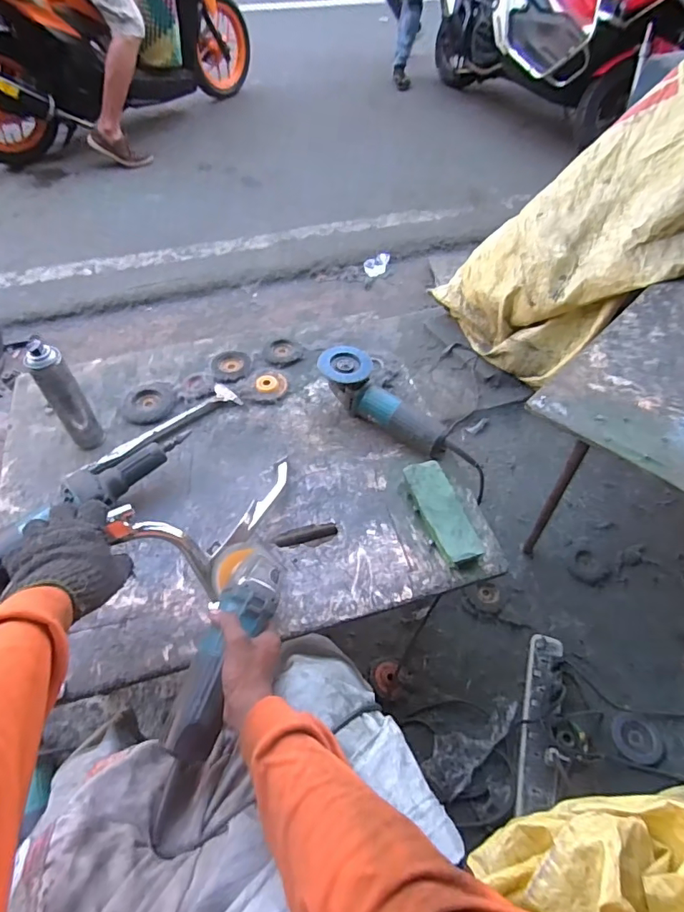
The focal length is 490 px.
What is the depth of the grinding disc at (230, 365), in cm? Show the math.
Endpoints: (210, 366), (250, 366)
Real span ≈ 8.1 cm
Span in the image = 250 − 210 = 40 px
Distance = focal length × real span ÷ span in the image = 490 × 8.1 ÷ 40 = 99.2 cm
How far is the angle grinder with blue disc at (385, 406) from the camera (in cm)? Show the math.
Endpoints: (324, 350), (433, 457)
Real span ≈ 27.5 cm
Span in the image = √((433 − 324)² + (457 − 350)²) = 153 px
Distance = focal length × real span ÷ span in the image = 490 × 27.5 ÷ 153 = 88.1 cm
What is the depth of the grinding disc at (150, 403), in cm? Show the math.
Endpoints: (123, 403), (177, 403)
Real span ≈ 10.3 cm
Span in the image = 177 − 123 = 54 px
Distance = focal length × real span ÷ span in the image = 490 × 10.3 ÷ 54 = 93.5 cm
